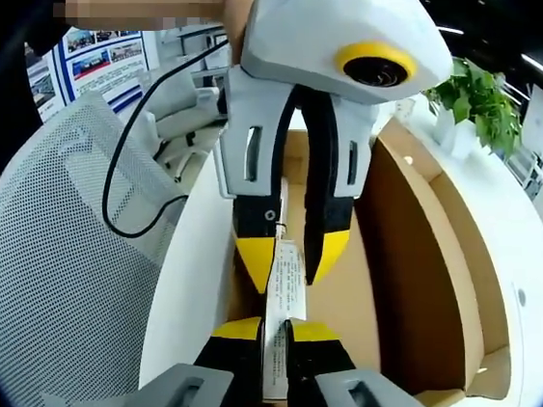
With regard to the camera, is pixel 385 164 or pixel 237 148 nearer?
pixel 237 148

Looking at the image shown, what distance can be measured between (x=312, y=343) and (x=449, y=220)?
297 mm

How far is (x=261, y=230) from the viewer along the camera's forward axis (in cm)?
10.6

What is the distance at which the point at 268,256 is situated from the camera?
0.366 ft

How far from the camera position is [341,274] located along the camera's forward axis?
0.653 feet

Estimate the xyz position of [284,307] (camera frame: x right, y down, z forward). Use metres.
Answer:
(0.008, 0.068, 0.122)

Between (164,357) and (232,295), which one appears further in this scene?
(164,357)

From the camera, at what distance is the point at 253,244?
107 millimetres

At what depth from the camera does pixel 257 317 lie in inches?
4.04

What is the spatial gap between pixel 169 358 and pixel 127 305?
0.303 feet

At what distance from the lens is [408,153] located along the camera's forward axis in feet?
0.822

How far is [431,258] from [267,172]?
148 millimetres

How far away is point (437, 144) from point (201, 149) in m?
1.732

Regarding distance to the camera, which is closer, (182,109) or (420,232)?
(420,232)

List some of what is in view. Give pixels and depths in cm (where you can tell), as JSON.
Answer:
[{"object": "mesh chair", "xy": [53, 264]}, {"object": "white bench", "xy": [183, 293], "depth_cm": 19.0}, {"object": "plant", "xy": [473, 105]}]

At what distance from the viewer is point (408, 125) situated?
0.511 meters

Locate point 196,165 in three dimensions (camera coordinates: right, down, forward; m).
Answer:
(-0.639, -0.334, 1.646)

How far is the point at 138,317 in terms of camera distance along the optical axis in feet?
0.620
